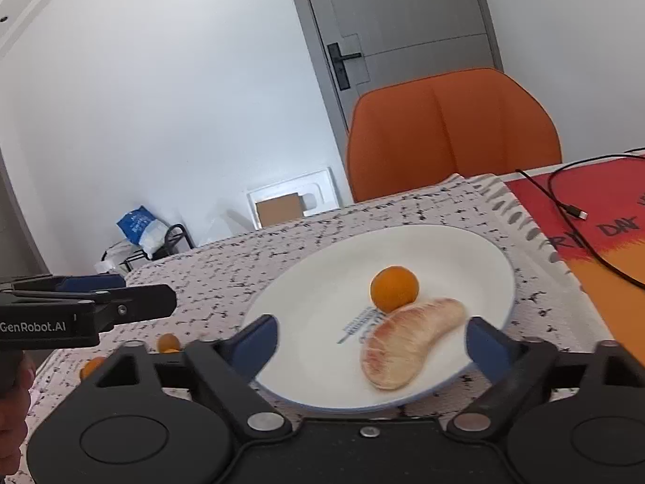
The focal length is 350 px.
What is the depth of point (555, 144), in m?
0.674
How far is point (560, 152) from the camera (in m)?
0.679
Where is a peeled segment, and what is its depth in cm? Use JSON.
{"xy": [395, 351], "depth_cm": 21.5}
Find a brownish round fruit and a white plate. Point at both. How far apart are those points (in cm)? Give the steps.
Brownish round fruit: at (395, 287), depth ≈ 26.1 cm
White plate: at (319, 298), depth ≈ 30.8 cm
Gap across the image ≈ 6.6 cm
Depth gap = 30.8 − 26.1 = 4.7 cm
Straight-line distance = √(gap across the image² + depth gap²) = √(6.6² + 4.7²) = 8.1 cm
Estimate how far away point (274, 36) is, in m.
1.456
